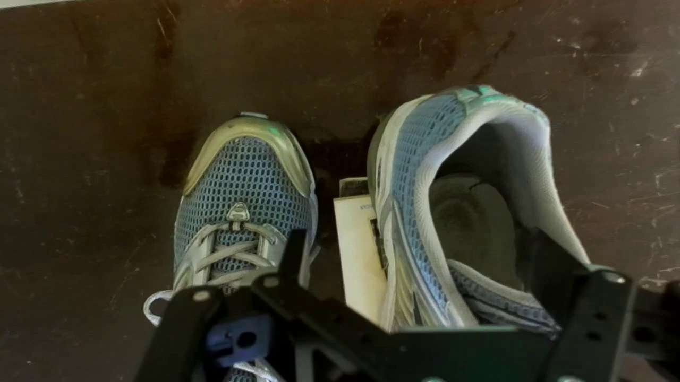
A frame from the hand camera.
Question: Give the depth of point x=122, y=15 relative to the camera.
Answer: ~29.6 cm.

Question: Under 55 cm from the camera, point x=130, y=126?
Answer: Yes.

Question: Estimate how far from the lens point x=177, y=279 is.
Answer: ~25.4 cm.

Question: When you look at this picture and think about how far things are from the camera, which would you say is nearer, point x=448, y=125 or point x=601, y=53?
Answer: Point x=448, y=125.

